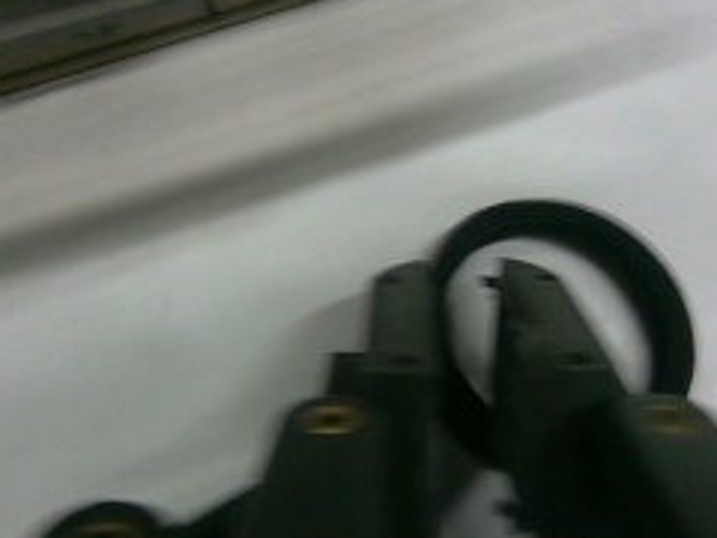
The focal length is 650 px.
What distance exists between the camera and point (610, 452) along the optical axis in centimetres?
6.7

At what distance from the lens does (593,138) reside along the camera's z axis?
0.134 meters

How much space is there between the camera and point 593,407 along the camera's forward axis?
7.1 cm

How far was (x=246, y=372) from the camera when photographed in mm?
116

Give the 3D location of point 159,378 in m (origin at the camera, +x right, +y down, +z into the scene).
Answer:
(-0.035, 0.019, 0.116)

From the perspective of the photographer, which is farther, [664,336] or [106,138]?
[106,138]

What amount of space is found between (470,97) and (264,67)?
0.154 feet

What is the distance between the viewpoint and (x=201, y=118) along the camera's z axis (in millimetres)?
144

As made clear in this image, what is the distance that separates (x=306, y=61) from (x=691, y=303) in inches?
3.79

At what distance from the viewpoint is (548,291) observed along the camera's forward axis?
93 millimetres

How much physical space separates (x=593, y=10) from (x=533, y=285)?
0.090 m

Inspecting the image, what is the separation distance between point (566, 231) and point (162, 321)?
75 millimetres

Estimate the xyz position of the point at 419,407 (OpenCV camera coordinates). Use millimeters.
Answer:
(7, 16, 72)

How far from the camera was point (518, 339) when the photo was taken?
0.084 meters

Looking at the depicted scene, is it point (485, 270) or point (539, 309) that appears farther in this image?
point (485, 270)

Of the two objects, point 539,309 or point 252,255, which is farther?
point 252,255

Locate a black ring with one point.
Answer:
[601,303]

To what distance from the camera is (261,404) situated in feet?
0.369
